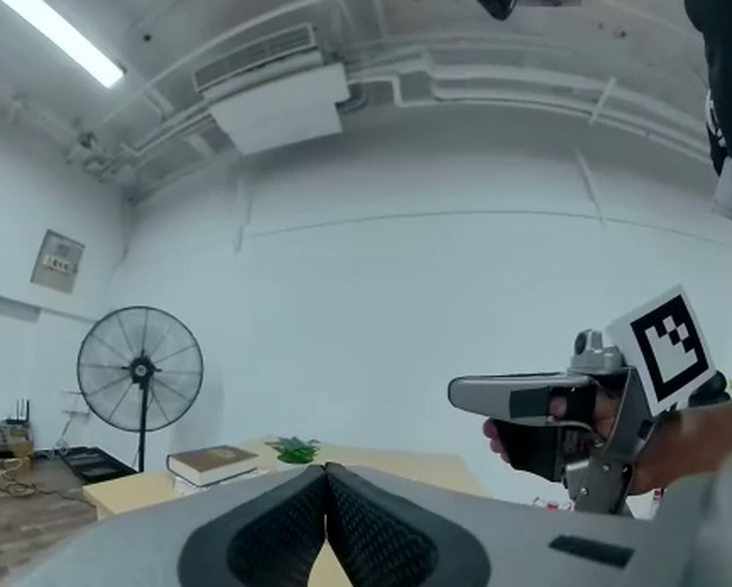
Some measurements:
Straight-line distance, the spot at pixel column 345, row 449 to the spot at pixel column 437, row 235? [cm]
131 cm

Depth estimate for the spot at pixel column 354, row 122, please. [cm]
206 cm

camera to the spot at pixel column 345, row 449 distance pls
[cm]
110 cm

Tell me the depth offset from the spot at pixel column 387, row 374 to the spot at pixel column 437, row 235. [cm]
24 cm

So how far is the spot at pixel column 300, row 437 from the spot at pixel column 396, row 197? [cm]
163 cm

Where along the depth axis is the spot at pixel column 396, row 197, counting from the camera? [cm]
172 cm

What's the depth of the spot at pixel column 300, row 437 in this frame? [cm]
127 cm

